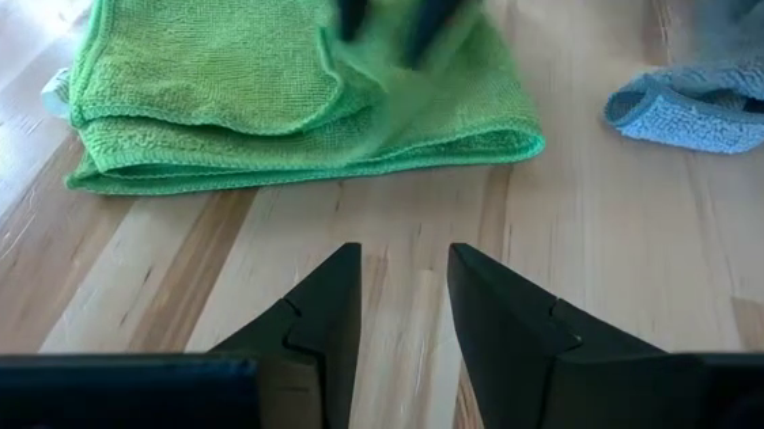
Which way, left or right, should the cloth at (714,105) be pushed, as seen from the camera, to bring it to the middle of the picture?
Answer:
Left
Would a gripper nudging the cloth at (714,105) straight to the image's vertical midline push it right or left?
Answer:
Left
